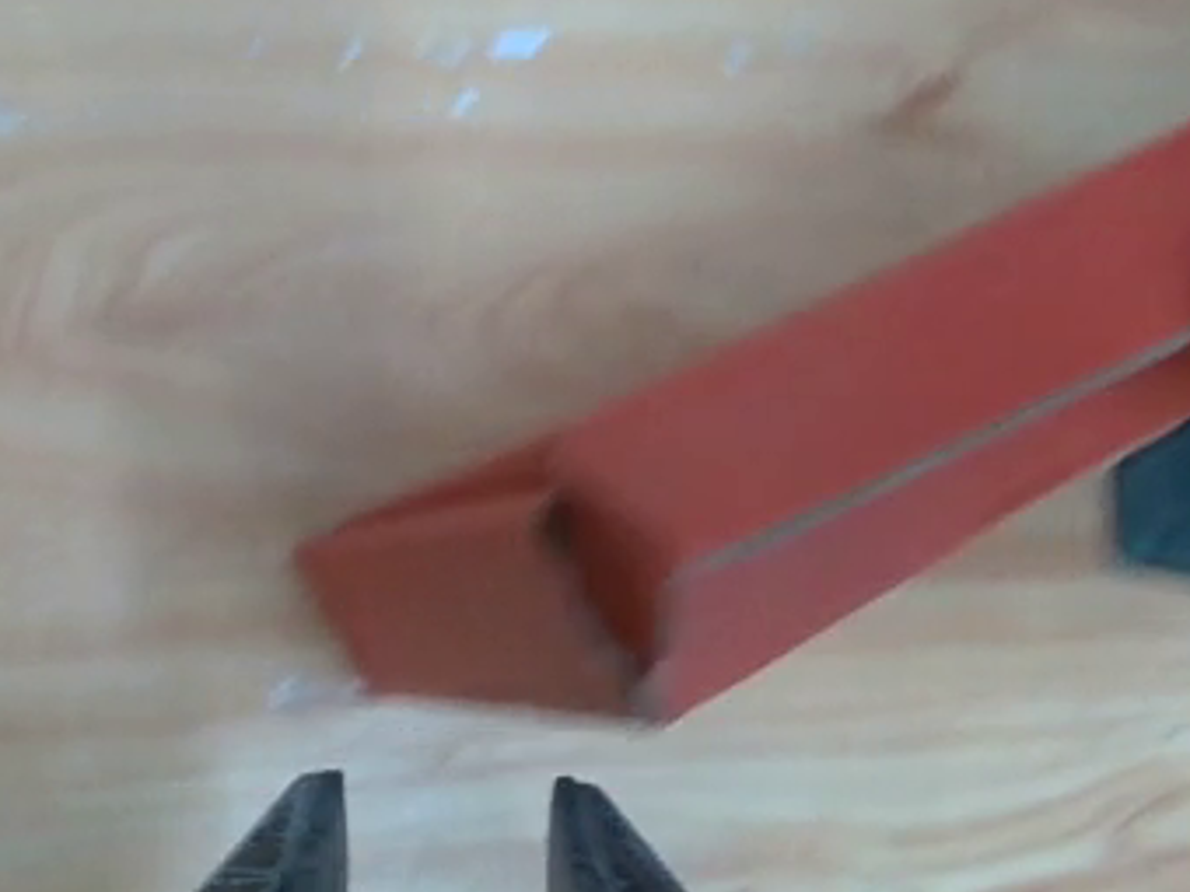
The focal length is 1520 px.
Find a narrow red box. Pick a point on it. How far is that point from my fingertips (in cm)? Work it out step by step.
Where the fingertips would meet: at (443, 810), depth ≈ 14.9 cm
Narrow red box: at (610, 568), depth ≈ 13.9 cm
Forward = object depth − fingertip depth = 13.9 − 14.9 = -1.0 cm
Right of the fingertips ≈ 1.5 cm
Down from the fingertips ≈ -2.3 cm
Straight-line distance = √(forward² + right² + down²) = √((-1.0)² + 1.5² + (-2.3)²) = 2.9 cm
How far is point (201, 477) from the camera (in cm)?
20.8
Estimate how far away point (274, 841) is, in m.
0.124
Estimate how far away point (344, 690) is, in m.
0.214
